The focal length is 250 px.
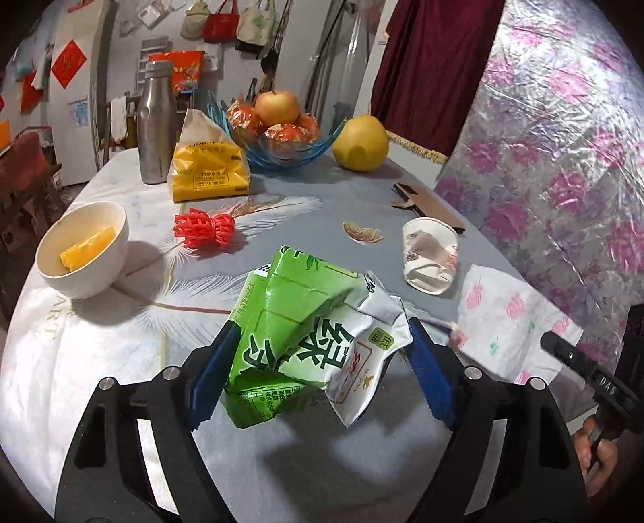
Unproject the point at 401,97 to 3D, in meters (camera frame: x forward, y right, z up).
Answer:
(0.831, 0.323, 0.657)

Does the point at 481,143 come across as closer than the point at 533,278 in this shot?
No

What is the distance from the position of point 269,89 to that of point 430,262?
2.234m

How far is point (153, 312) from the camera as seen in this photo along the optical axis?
7.21 inches

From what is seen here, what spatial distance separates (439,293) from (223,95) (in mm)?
2362

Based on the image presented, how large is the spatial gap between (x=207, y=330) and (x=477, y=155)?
2.412 feet

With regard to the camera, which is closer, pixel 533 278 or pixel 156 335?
pixel 156 335

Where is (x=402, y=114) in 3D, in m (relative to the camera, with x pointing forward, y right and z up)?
(0.857, 0.323, 0.579)

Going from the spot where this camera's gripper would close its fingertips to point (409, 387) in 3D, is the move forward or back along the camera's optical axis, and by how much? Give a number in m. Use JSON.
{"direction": "forward", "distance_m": 0.054}

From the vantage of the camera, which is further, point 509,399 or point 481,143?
point 481,143

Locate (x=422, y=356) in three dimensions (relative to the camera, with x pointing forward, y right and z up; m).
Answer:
(0.089, 0.040, -0.040)

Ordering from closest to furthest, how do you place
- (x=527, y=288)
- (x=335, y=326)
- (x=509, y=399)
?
(x=509, y=399) → (x=335, y=326) → (x=527, y=288)

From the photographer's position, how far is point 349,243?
32.2 cm

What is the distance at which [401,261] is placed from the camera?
1.043ft

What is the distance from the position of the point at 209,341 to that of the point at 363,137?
46.8 cm

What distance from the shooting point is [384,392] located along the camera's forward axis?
0.586 ft

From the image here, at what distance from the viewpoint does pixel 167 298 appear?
0.198 meters

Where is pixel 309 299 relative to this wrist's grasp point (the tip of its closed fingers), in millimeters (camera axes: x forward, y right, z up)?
(-41, -5, 19)

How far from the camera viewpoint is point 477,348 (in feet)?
0.604

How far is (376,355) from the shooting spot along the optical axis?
0.095m

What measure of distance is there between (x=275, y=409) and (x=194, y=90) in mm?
2051

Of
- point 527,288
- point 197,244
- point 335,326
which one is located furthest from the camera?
point 197,244

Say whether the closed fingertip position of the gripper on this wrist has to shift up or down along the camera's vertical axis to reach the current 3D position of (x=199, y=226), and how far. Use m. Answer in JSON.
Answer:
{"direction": "up", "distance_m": 0.066}

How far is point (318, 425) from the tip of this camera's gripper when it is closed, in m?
0.090

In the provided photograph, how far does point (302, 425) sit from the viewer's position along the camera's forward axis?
0.484 ft

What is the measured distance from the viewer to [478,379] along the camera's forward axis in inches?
2.57

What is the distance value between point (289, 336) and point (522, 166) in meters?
0.677
